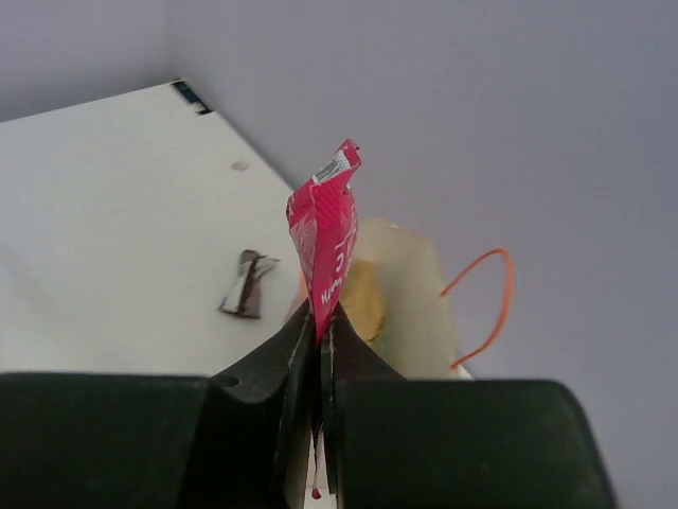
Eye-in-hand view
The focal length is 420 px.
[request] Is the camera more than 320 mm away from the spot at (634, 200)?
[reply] Yes
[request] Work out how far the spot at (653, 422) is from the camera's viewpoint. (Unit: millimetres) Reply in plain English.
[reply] The camera is 498 mm from the spot at (653, 422).
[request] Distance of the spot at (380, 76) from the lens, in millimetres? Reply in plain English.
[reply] It's roughly 547 mm from the lens.
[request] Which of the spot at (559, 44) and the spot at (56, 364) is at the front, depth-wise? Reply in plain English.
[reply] the spot at (559, 44)
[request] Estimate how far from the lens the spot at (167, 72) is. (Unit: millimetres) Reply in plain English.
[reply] I'd estimate 896 mm.
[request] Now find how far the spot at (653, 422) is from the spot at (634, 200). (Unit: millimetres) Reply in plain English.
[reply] They're about 286 mm apart.
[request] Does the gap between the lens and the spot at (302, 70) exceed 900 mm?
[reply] No
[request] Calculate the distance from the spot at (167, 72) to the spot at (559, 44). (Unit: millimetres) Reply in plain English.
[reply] The distance is about 799 mm.
